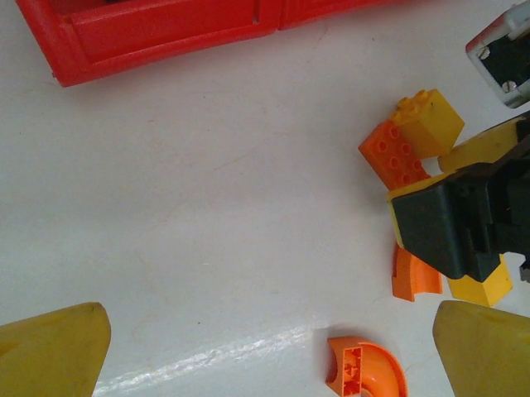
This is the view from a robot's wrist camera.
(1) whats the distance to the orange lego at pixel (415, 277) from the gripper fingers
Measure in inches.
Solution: 7.4 in
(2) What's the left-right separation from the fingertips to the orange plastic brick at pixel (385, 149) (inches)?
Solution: Right: 3.3 in
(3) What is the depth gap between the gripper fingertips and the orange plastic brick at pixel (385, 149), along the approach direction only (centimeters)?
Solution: 16.0 cm
